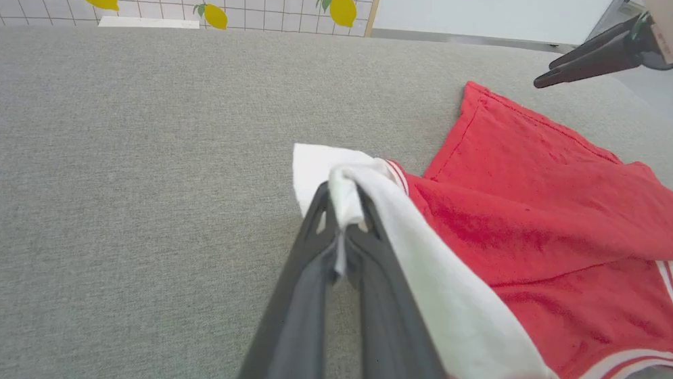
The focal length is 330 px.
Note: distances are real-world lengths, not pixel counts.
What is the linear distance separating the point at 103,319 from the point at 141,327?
2.0 centimetres

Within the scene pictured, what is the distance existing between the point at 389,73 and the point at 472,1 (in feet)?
3.465

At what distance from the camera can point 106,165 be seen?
0.217 meters

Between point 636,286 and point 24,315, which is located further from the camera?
point 636,286

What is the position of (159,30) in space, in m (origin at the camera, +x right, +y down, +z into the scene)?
(-0.198, -0.178, 0.350)

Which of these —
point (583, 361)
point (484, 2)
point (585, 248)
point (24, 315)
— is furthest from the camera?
point (484, 2)

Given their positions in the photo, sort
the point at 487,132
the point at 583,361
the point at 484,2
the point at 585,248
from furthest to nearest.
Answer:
the point at 484,2 > the point at 487,132 > the point at 585,248 > the point at 583,361

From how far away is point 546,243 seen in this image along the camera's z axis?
23.0 cm

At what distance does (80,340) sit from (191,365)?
55mm

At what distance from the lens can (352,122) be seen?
0.299 m

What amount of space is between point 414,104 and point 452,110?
4.4 cm

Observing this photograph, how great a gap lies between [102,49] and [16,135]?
0.130 m

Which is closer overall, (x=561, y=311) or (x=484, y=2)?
(x=561, y=311)

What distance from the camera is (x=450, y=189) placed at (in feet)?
0.748

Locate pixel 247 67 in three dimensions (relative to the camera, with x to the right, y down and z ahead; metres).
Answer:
(-0.091, -0.126, 0.328)

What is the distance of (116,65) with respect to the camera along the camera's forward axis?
28.9cm

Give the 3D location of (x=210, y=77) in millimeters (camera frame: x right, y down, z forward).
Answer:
(-119, -106, 303)

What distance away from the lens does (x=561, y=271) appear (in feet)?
0.745

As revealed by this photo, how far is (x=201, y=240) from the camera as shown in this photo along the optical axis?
201 mm

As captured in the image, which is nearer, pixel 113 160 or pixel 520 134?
pixel 113 160

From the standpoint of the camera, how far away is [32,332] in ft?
0.511

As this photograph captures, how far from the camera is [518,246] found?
0.229 metres

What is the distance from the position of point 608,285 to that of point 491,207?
4.07 inches
